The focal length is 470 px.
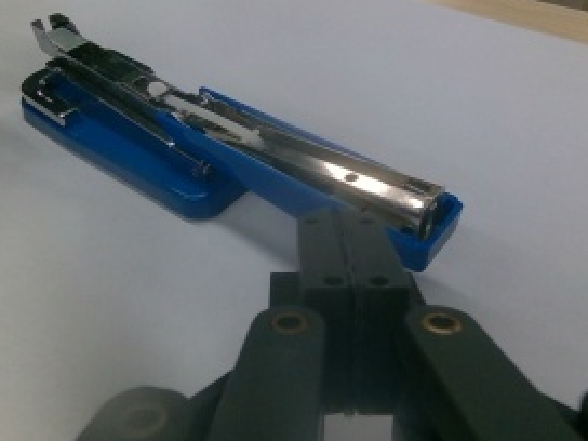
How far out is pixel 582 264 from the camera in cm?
16.3

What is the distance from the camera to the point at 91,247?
0.175 metres

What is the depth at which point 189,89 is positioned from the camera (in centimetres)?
24.9

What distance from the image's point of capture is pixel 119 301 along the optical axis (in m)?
0.158

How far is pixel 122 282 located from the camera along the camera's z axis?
164 millimetres

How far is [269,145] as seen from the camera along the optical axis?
0.160 m

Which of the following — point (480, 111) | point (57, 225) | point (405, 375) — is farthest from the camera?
point (480, 111)

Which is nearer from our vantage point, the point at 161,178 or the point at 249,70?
the point at 161,178

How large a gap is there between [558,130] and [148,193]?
18.5 cm

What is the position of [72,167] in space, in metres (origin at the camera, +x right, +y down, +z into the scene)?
(-0.098, -0.023, 0.207)

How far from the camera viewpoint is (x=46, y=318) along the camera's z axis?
0.507 ft

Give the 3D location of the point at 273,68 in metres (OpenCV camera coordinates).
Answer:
(-0.011, -0.085, 0.261)

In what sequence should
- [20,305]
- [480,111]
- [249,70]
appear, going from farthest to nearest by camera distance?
[249,70] → [480,111] → [20,305]

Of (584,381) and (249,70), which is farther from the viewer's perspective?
(249,70)

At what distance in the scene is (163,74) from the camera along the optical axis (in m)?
0.261

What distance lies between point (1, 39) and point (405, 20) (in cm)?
25.7

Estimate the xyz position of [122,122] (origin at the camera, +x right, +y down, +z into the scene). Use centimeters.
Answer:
(-7.3, -4.2, 19.9)

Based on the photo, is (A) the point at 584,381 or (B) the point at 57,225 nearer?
(A) the point at 584,381

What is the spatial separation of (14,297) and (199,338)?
0.226 feet

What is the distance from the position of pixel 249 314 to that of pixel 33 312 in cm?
7.3

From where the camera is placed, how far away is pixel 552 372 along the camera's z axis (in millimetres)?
137

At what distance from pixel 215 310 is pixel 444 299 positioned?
0.248 feet

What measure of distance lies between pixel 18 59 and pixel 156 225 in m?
0.176
